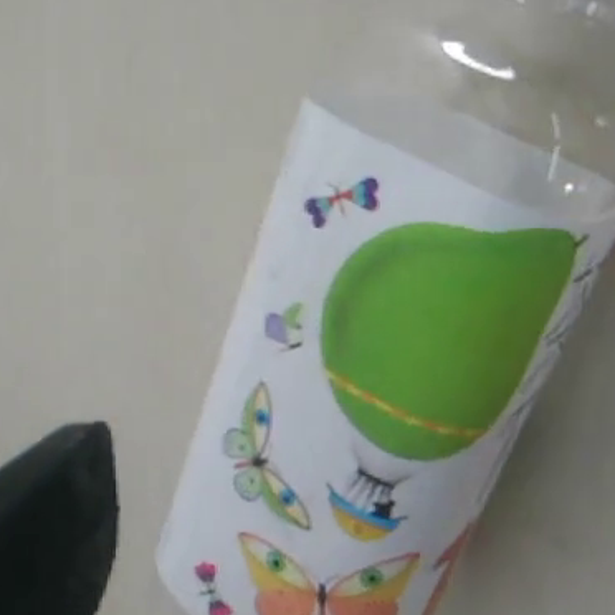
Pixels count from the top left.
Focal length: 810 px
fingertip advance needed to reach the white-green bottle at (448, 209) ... 0.028 m
